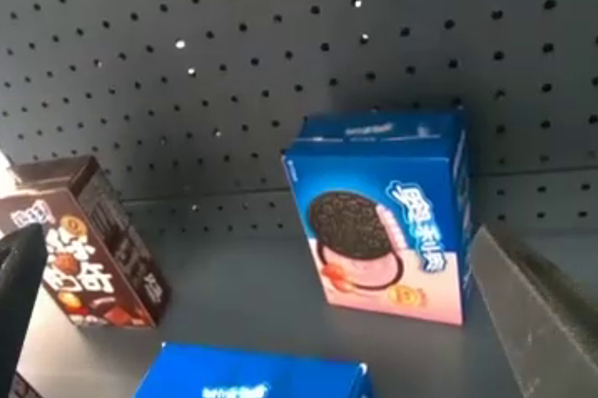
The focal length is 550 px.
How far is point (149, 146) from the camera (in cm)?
45.9
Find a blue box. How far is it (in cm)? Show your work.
Position in the image: (376, 164)
Edges: (302, 220), (469, 217)
Apparent size = sqrt((469 - 302)**2 + (220 - 217)**2) = 167 px
Actual size ~ 9.8 cm
Distance from the camera = focal length * actual size / apparent size = 550 * 9.8 / 167 = 32.3 cm
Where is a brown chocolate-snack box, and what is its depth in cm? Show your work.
Position in the image: (106, 283)
Edges: (25, 165), (150, 327)
Apparent size = sqrt((150 - 25)**2 + (327 - 165)**2) = 205 px
Actual size ~ 16.5 cm
Distance from the camera = focal length * actual size / apparent size = 550 * 16.5 / 205 = 44.3 cm
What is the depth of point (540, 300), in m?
0.096
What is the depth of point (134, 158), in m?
0.475
